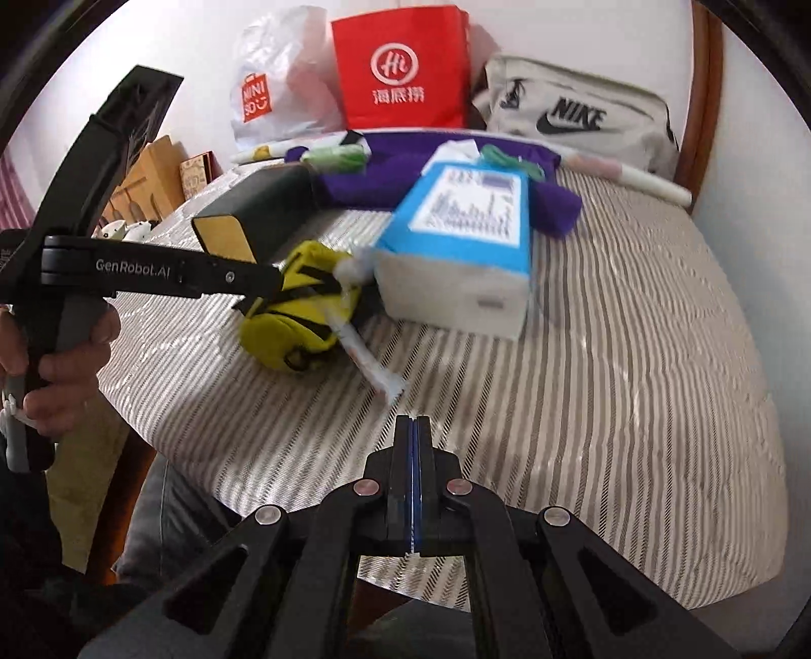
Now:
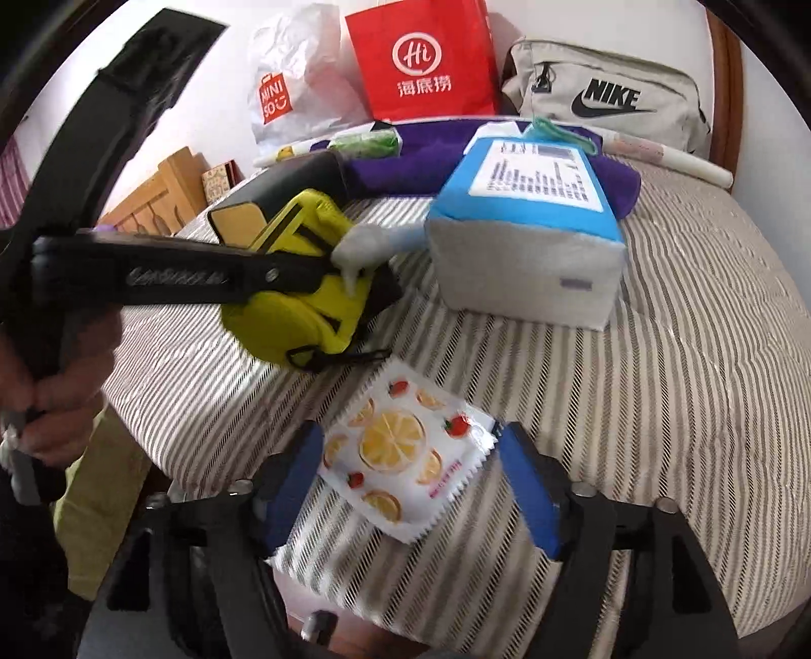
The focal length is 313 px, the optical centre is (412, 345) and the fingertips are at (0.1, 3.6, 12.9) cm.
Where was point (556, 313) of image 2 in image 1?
[476, 325]
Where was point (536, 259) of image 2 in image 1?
[458, 285]
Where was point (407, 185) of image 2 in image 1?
[369, 198]
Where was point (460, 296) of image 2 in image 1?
[399, 309]
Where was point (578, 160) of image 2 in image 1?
[516, 191]
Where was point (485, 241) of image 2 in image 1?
[417, 270]
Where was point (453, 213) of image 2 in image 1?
[394, 247]
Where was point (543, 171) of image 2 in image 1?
[477, 204]
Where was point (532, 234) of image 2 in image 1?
[454, 267]
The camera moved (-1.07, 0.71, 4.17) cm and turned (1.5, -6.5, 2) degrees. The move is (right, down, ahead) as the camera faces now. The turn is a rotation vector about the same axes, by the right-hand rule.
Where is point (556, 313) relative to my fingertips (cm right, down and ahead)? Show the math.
Match in image 1: (476, 325)
Lens distortion: too large to triangulate
Depth by eye ≈ 14.1 cm
Right of the camera ≈ 7.1 cm
Down from the camera ≈ -1.6 cm
From the fingertips = (right, down, depth) − fingertips = (7.1, -1.6, 14.1) − (0.1, 3.6, 12.9) = (7.0, -5.2, 1.2) cm
Between the fingers? no
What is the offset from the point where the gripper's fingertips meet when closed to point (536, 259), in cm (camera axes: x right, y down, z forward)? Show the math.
Match in image 1: (458, 285)
Lens distortion: too large to triangulate
Depth by eye ≈ 12.2 cm
Right of the camera ≈ 5.3 cm
Down from the camera ≈ -3.6 cm
From the fingertips = (right, down, depth) − fingertips = (5.3, -3.6, 12.2) − (0.1, 3.6, 12.9) = (5.2, -7.2, -0.7) cm
Between the fingers? no
